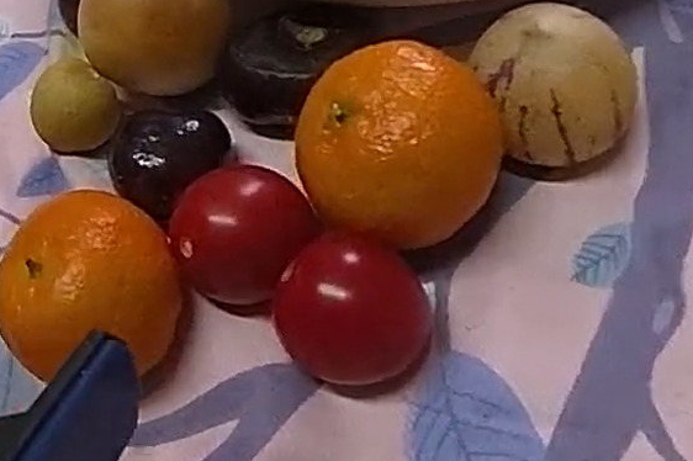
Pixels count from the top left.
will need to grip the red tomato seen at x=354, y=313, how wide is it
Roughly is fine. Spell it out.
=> thirty-two millimetres
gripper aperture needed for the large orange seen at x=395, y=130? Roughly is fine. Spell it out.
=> forty-four millimetres
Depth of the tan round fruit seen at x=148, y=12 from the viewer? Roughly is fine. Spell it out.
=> one hundred eighty-four millimetres
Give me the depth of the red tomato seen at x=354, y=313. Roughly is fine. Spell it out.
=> one hundred forty-four millimetres
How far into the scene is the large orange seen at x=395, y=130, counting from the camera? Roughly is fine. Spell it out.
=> one hundred fifty-six millimetres
